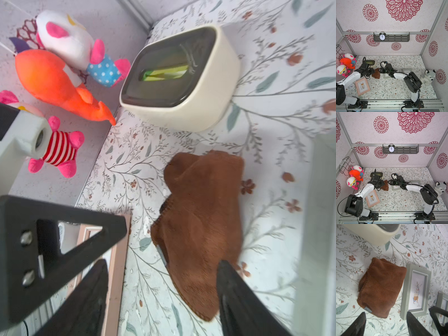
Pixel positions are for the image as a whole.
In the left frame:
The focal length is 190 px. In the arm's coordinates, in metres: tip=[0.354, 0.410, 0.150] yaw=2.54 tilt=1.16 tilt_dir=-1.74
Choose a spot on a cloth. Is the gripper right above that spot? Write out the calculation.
Cloth: pixel (204, 215)
Spot straight below the gripper: (259, 277)
Gap right in the picture ≈ -0.026 m
Gap up in the picture ≈ 0.050 m
Picture right, in the arm's axes = (cos(yaw), sin(yaw)) = (cos(2.54), sin(2.54)) = (-0.824, 0.566)
Picture up, in the arm's axes = (-sin(yaw), cos(yaw)) = (-0.566, -0.824)
Move = gap right · picture right + gap up · picture up = -0.026 · (-0.824, 0.566) + 0.050 · (-0.566, -0.824) = (-0.007, -0.056) m
Goal = tip + move = (0.354, 0.410) + (-0.007, -0.056) = (0.347, 0.354) m
Length of the move = √((-0.007)² + (-0.056)²) = 0.056 m
Lined up (within 0.02 m)? 0.056 ≥ 0.02, so no
